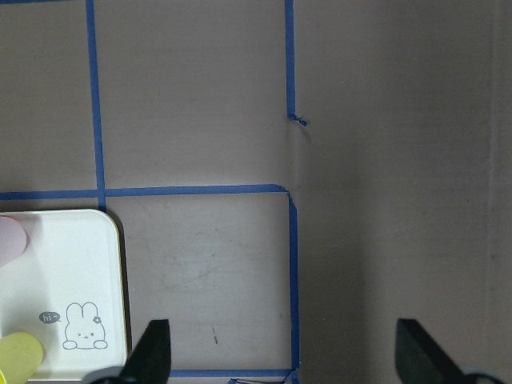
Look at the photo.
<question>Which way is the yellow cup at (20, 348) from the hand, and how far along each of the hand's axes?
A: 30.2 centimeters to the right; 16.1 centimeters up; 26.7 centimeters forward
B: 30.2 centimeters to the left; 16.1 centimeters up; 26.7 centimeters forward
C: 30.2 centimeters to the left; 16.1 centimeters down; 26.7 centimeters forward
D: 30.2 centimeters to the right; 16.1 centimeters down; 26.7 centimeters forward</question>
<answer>C: 30.2 centimeters to the left; 16.1 centimeters down; 26.7 centimeters forward</answer>
